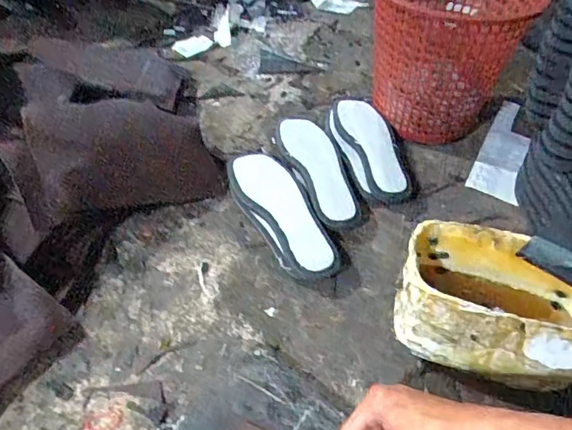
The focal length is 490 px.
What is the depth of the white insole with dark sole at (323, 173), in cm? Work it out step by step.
Endpoints: (286, 117), (352, 227)
Actual size ≈ 19.7 cm
Size in pixels = √((352 - 286)² + (227 - 117)²) = 128 px
Depth = focal length × actual size / size in pixels = 490 × 19.7 / 128 = 75.4 cm
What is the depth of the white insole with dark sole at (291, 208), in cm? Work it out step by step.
Endpoints: (239, 155), (326, 277)
Actual size ≈ 21.2 cm
Size in pixels = √((326 - 239)² + (277 - 155)²) = 150 px
Depth = focal length × actual size / size in pixels = 490 × 21.2 / 150 = 69.3 cm
